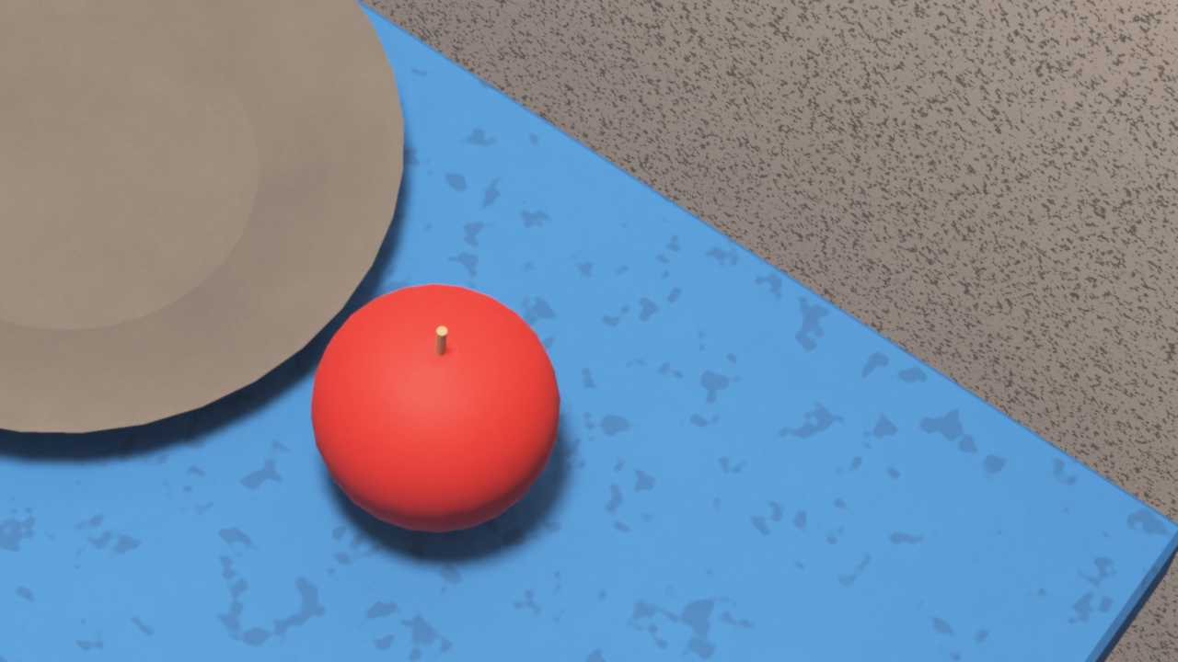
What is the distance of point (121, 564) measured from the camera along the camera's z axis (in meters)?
0.887

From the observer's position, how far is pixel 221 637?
880 mm

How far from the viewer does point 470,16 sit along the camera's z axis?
1.300 meters

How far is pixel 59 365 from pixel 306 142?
0.090 metres

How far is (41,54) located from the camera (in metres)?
0.954

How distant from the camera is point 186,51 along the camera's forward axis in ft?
3.142

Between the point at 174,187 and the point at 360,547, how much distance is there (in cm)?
11.2

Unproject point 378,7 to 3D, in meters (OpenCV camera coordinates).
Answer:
(-0.078, -0.119, 1.336)

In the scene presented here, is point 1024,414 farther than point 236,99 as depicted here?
Yes

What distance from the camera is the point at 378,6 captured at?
4.383 ft

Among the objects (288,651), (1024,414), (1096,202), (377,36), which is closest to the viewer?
(288,651)

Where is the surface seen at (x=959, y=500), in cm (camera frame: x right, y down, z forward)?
(9.3, 4.3, 91.4)

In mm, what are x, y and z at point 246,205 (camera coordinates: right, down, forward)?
(-89, -32, 936)

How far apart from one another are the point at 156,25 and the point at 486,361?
6.35 inches

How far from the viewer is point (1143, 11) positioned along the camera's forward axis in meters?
1.063

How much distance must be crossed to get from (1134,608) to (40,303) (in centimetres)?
28.6

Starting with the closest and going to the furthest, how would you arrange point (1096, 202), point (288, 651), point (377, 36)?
point (288, 651), point (377, 36), point (1096, 202)

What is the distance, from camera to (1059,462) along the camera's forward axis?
92.1 centimetres

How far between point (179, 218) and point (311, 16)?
0.066 m

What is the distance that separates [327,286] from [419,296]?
46 millimetres

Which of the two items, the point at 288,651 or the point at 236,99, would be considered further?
the point at 236,99

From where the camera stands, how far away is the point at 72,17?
37.80 inches
